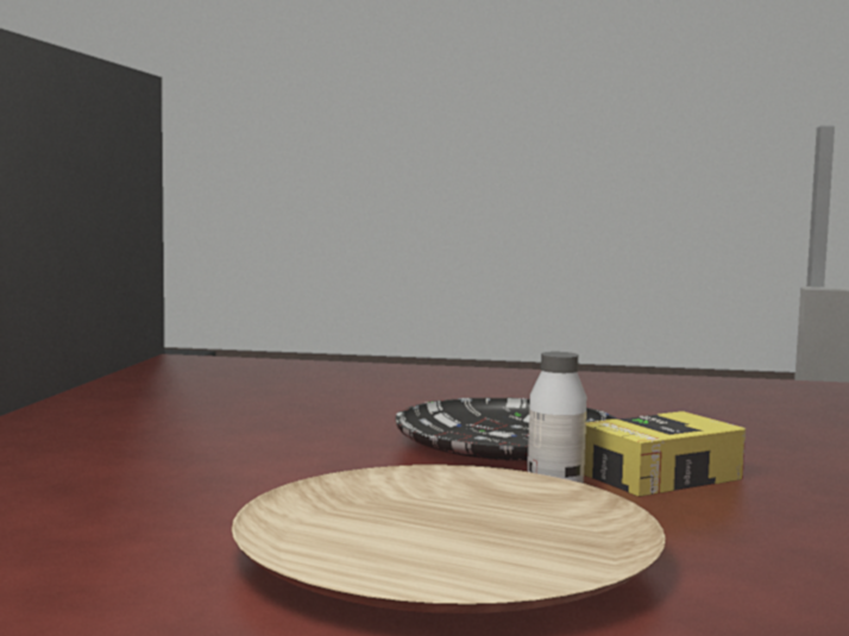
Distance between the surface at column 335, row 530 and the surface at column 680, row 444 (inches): 11.8 inches
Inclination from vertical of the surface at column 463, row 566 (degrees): 90°
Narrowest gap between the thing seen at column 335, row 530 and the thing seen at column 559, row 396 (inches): 0.9 inches
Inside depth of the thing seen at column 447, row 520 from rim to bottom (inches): 0.7 inches
